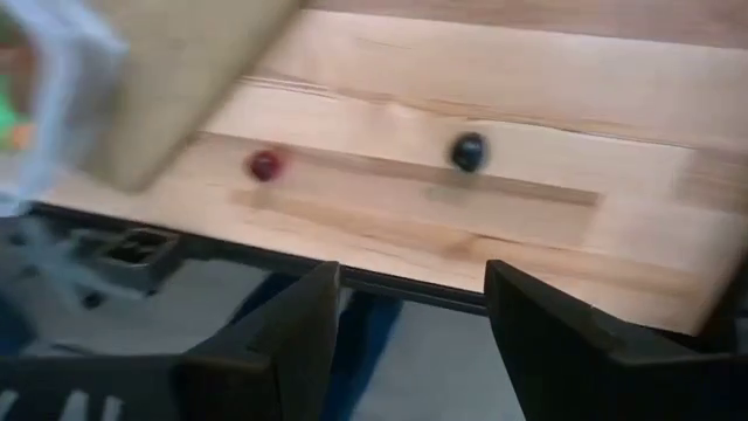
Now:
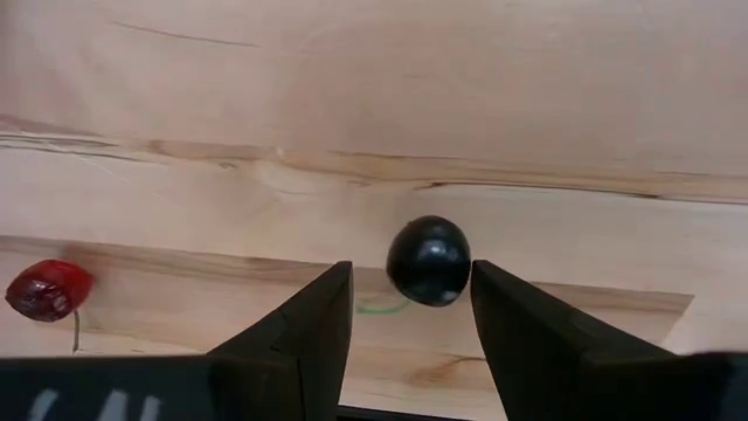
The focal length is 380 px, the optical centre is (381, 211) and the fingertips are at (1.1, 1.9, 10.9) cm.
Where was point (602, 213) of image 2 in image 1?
[549, 139]
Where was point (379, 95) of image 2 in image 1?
[453, 73]
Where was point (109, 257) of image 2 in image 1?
[295, 154]
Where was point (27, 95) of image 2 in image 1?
[294, 64]
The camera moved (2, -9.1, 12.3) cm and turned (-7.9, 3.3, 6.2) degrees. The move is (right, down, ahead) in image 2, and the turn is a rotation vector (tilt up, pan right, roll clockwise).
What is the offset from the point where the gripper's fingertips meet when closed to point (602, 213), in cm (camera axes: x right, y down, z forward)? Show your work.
Same point in image 1: (549, 139)
Lens distortion: small
With the camera's turn undone = (549, 139) rotated by (7.9, -3.3, -6.2) degrees = (518, 68)
Shift in y = 68 − 213 = -145 px
Pixels from centre = 68 − 211 = -143 px
Depth = (focal length × move down − pixels from centre × move ahead) / shift = (380 × (-9.1) − (-143) × 12.3) / (-145) = (-3458 − (-1758.9)) / (-145) = -1699.1 / (-145) = 11.7 cm
Right of the camera = (x − centre x) × depth / focal length = (602 − 381) × 11.7 / 380 = 6.8 cm
Down from the camera = (y − centre y) × depth / focal length = (213 − 211) × 11.7 / 380 = 0.1 cm
From the fingertips = (right, down, depth) − fingertips = (6.8, 0.1, 11.7) − (1.1, 1.9, 10.9) = (5.7, -1.8, 0.8) cm
Would the fingertips close on that exact spot? no
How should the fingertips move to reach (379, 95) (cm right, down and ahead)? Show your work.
Same point in image 1: (453, 73)
Lens distortion: small
With the camera's turn undone = (453, 73) rotated by (7.9, -3.3, -6.2) degrees = (415, 5)
Shift in y = 5 − 95 = -90 px
Pixels from centre = 5 − 211 = -206 px
Depth = (focal length × move down − pixels from centre × move ahead) / shift = (380 × (-9.1) − (-206) × 12.3) / (-90) = (-3458 − (-2533.8)) / (-90) = -924.2 / (-90) = 10.3 cm
Right of the camera = (x − centre x) × depth / focal length = (379 − 381) × 10.3 / 380 = -0.1 cm
Down from the camera = (y − centre y) × depth / focal length = (95 − 211) × 10.3 / 380 = -3.1 cm
From the fingertips = (right, down, depth) − fingertips = (-0.1, -3.1, 10.3) − (1.1, 1.9, 10.9) = (-1.2, -5.0, -0.6) cm
Would the fingertips close on that exact spot? no
